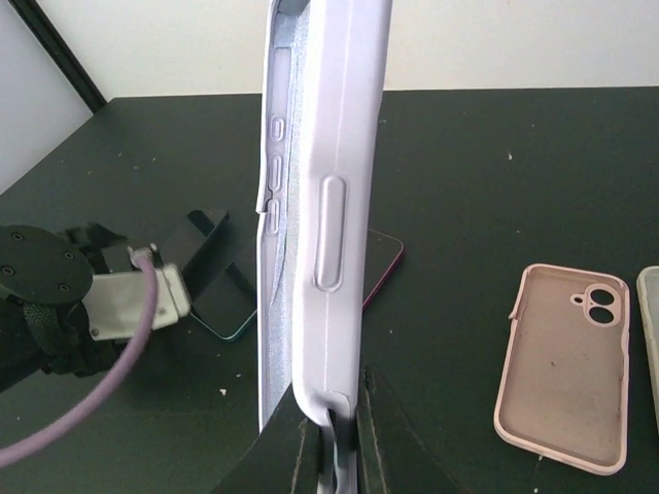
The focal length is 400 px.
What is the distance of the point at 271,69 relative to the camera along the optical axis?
0.116 metres

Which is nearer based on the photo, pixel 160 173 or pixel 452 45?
pixel 452 45

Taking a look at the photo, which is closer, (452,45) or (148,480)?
(148,480)

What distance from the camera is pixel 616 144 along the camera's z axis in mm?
418

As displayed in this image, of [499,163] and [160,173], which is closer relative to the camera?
[499,163]

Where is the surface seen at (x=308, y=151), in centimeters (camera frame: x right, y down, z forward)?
(-0.3, -1.5, 6.1)

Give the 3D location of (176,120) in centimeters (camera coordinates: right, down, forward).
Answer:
(-25.9, -22.2, 69.9)

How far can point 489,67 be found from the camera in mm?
516

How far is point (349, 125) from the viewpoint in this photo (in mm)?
61

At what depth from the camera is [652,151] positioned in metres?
0.400

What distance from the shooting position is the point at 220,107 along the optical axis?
689 millimetres

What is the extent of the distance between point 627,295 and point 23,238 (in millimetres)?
411

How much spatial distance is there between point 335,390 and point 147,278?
0.259 metres

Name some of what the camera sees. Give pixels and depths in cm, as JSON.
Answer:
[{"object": "lilac case", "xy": [330, 206], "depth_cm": 6.1}, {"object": "phones", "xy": [221, 278], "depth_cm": 42.3}]

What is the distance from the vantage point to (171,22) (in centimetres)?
64.7

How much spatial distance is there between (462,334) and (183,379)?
0.247 meters

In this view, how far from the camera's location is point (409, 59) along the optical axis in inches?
21.52

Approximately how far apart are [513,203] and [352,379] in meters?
0.386
